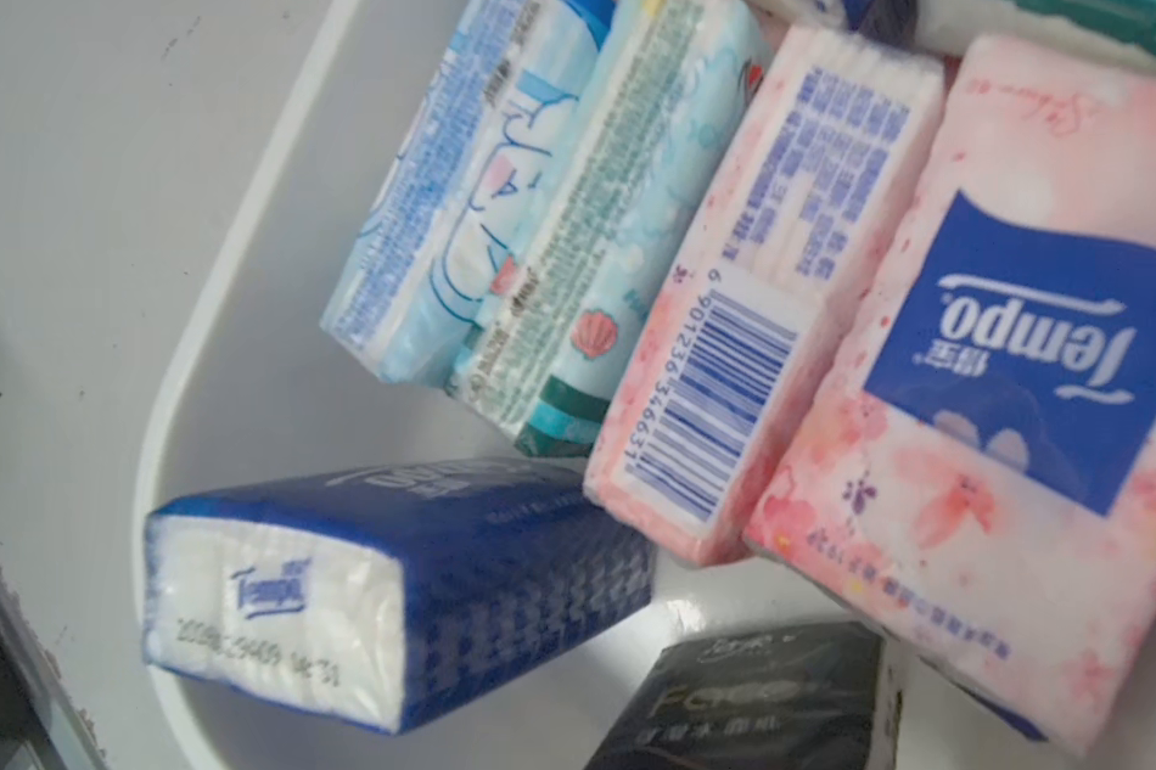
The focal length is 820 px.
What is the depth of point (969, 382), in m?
0.099
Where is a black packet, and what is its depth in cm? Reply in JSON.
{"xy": [736, 725], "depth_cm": 12.6}
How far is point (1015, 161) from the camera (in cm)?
10.2
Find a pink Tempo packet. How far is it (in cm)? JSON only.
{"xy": [1054, 386], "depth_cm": 9.6}
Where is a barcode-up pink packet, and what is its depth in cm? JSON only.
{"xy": [763, 310], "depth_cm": 11.3}
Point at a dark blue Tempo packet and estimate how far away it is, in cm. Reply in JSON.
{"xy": [397, 601], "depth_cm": 10.3}
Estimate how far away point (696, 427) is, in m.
0.115
